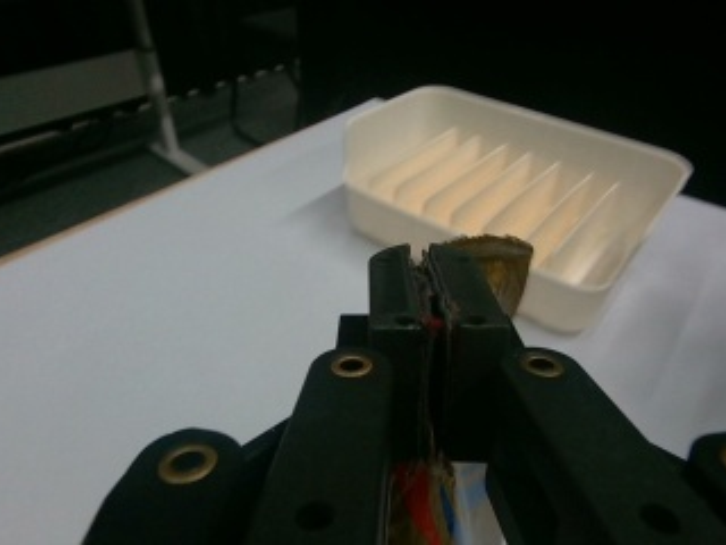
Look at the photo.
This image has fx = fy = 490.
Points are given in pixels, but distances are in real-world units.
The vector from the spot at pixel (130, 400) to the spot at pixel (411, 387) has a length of 0.27 meters.
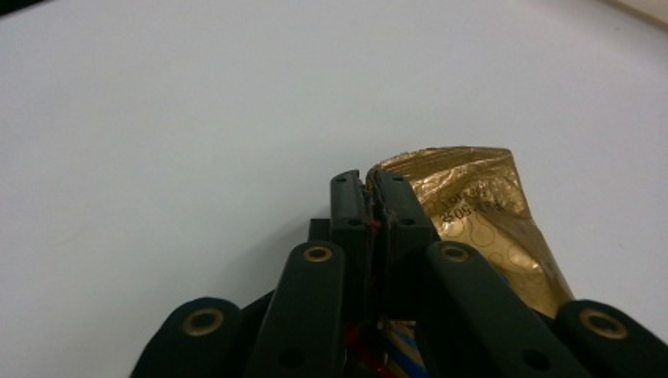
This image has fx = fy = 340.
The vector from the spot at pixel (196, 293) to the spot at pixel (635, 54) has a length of 0.28 meters.
